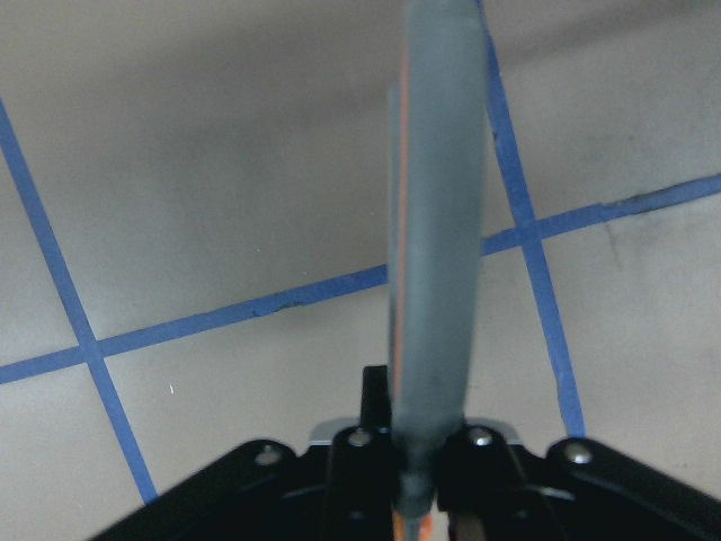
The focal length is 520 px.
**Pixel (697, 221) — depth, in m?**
The estimated depth of pixel (697, 221) from the camera is 0.264 m.

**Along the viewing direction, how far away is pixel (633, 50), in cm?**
The camera is separated from pixel (633, 50) by 25.4 cm.

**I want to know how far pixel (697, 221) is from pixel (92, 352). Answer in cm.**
Measured point to point, pixel (697, 221) and pixel (92, 352) are 33.0 cm apart.

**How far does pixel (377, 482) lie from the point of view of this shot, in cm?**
Seen from the camera, pixel (377, 482) lies at a depth of 9.5 cm.

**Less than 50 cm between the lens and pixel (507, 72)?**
Yes

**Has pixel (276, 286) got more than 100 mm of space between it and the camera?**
Yes

